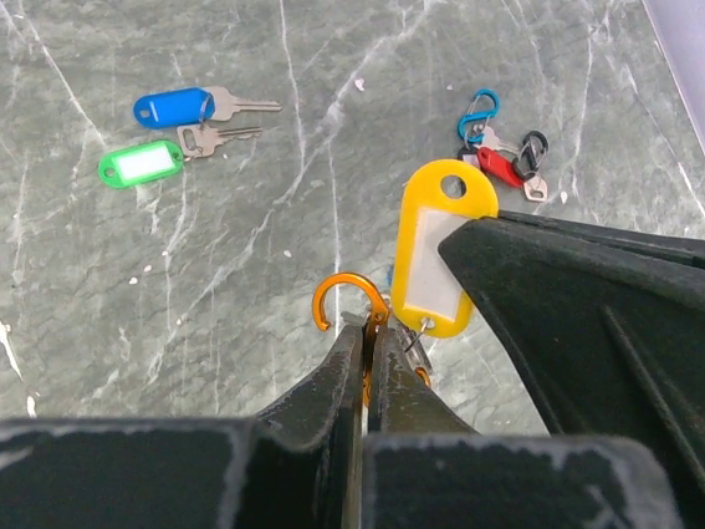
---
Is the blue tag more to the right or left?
left

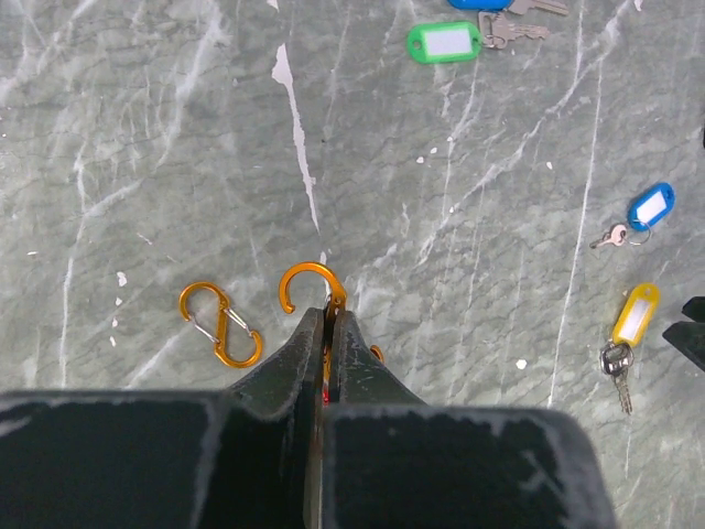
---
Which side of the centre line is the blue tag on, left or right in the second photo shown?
right

